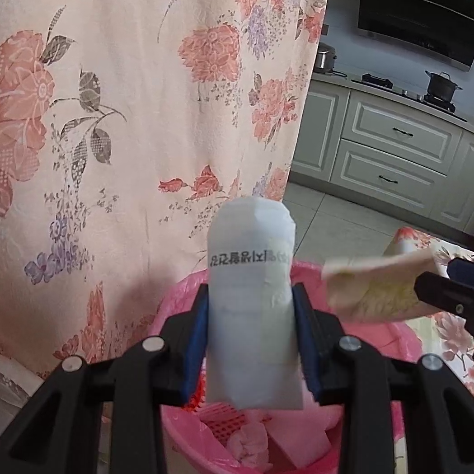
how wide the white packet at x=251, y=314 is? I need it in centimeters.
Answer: 3.4 cm
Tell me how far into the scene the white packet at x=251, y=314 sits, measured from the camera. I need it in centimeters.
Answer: 10.3 cm
